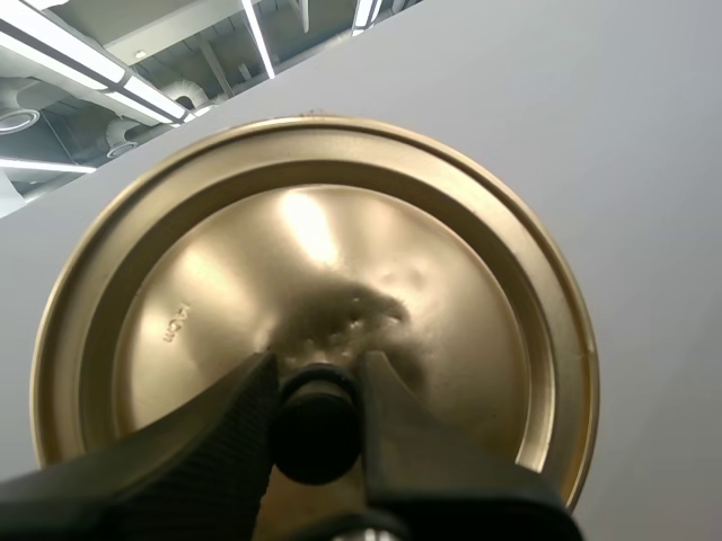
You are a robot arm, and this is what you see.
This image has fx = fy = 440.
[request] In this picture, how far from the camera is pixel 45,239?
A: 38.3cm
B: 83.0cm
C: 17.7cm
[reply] A
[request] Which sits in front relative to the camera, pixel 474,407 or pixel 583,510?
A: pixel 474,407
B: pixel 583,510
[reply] A
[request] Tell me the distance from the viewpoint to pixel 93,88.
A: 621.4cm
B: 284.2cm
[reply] B
